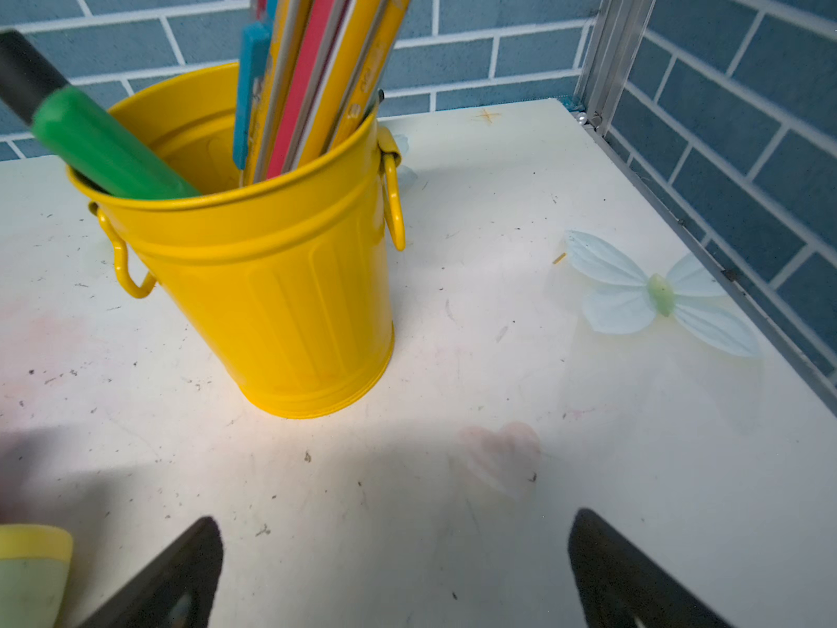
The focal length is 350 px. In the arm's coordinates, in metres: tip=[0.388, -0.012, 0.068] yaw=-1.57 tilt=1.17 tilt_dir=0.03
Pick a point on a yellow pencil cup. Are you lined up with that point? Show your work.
Yellow pencil cup: pixel (267, 258)
Going straight down, the gripper lands at: (397, 566)
Error right in the image ≈ -0.033 m
Error up in the image ≈ 0.058 m
Image right, in the arm's axes = (cos(yaw), sin(yaw)) = (cos(-1.57), sin(-1.57)) = (0.001, -1.000)
Image up, in the arm's axes = (-sin(yaw), cos(yaw)) = (1.000, 0.001)
Move = error right · image right + error up · image up = -0.033 · (0.001, -1.000) + 0.058 · (1.000, 0.001) = (0.058, 0.033) m
Target = tip + move = (0.388, -0.012) + (0.058, 0.033) = (0.446, 0.021) m
Length of the move = √(0.058² + 0.033²) = 0.067 m
Lined up (within 0.02 m)? 0.067 ≥ 0.02, so no
